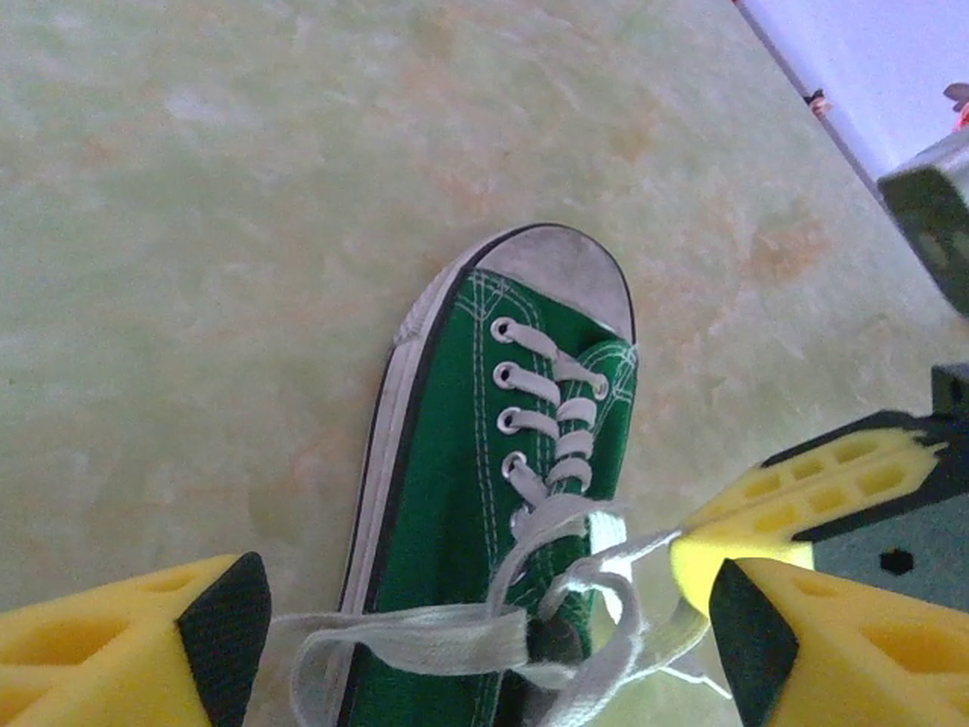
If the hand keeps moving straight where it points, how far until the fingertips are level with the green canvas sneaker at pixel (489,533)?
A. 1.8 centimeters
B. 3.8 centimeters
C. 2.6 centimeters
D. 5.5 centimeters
D.
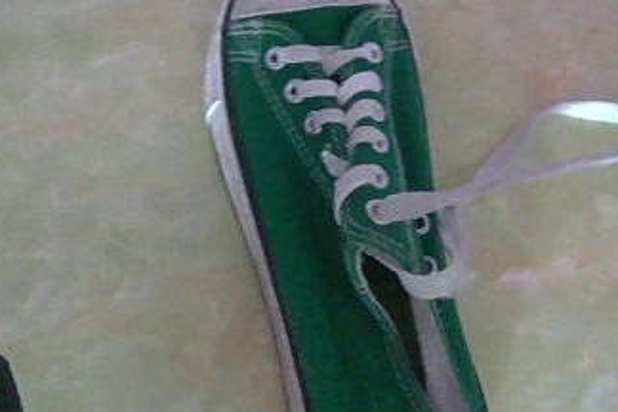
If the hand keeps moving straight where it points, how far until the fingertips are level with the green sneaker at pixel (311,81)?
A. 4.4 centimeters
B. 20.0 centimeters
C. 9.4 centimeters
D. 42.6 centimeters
B.
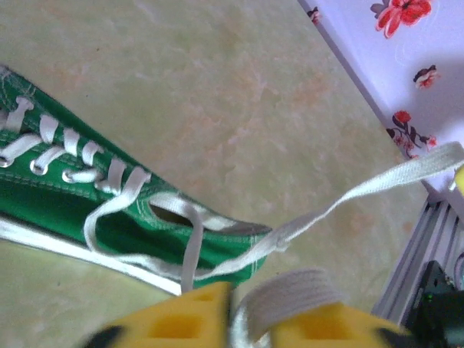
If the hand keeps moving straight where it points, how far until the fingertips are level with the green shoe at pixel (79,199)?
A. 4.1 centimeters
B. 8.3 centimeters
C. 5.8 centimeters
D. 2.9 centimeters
B.
